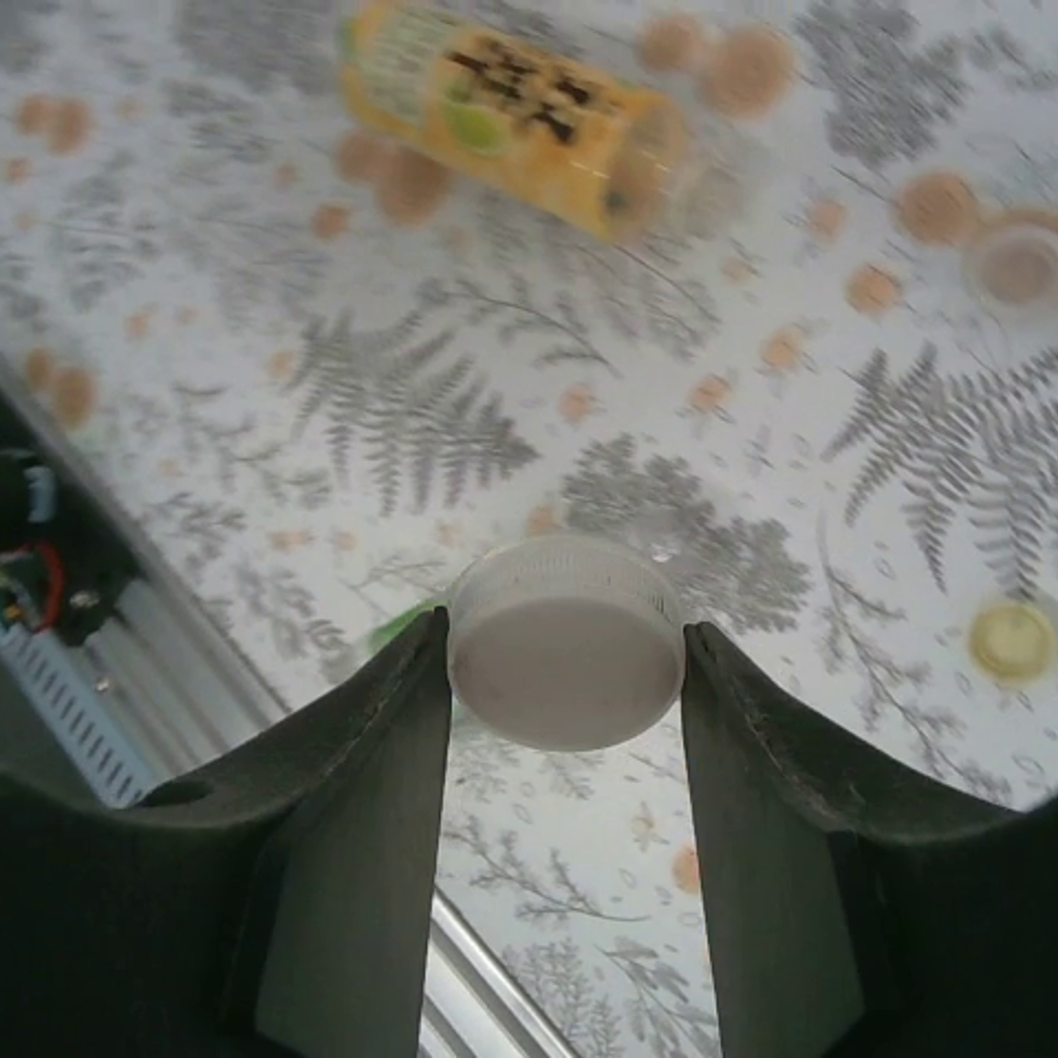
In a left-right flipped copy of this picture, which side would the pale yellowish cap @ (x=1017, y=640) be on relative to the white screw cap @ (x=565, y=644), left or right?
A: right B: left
B
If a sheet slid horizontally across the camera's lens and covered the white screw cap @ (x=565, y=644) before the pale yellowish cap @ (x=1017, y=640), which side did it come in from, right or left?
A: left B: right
A
